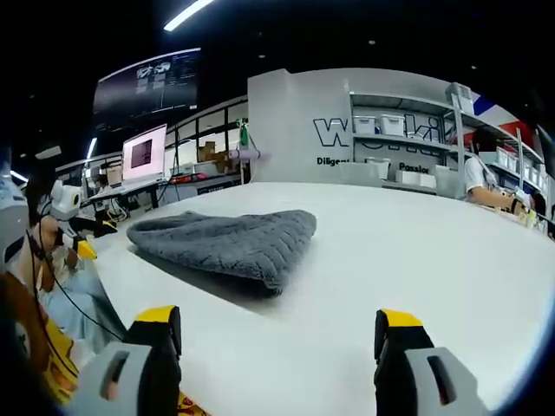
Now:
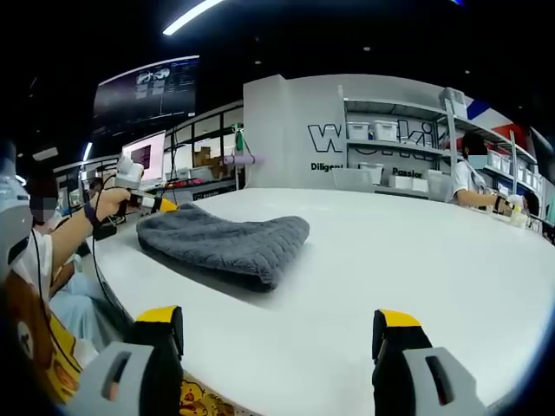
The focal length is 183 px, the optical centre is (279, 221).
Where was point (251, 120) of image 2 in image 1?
[256, 115]
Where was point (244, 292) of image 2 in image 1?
[246, 297]
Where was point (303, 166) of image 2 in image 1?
[309, 161]
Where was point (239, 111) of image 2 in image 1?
[244, 106]
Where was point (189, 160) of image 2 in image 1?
[194, 155]
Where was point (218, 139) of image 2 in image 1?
[222, 133]
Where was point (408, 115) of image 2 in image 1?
[414, 110]
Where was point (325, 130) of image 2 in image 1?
[331, 124]
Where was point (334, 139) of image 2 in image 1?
[340, 134]
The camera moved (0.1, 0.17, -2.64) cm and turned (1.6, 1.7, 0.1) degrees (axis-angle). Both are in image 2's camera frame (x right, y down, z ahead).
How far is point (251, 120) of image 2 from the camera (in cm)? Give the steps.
Same point in image 1: (256, 115)
Lens distortion: too large to triangulate
Depth by eye ≈ 264.2 cm
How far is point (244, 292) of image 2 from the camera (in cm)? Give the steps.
Same point in image 1: (246, 297)
Lens distortion: too large to triangulate
Depth by eye ≈ 19.9 cm
